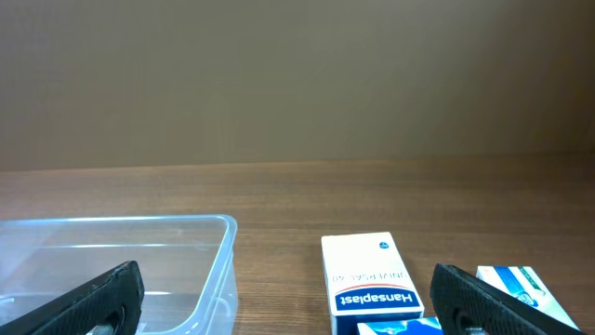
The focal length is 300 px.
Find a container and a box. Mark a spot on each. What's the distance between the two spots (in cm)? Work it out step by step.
Container: pixel (59, 251), depth ≈ 31.8 cm
Box: pixel (370, 288), depth ≈ 27.9 cm
Offset across the image ≈ 32.2 cm
Depth offset = 31.8 − 27.9 = 3.9 cm
Total distance = √(offset across the image² + depth offset²) = √(32.2² + 3.9²) = 32.4 cm
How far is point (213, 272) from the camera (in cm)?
22.1
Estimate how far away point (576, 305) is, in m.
0.291
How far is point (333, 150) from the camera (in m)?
0.626
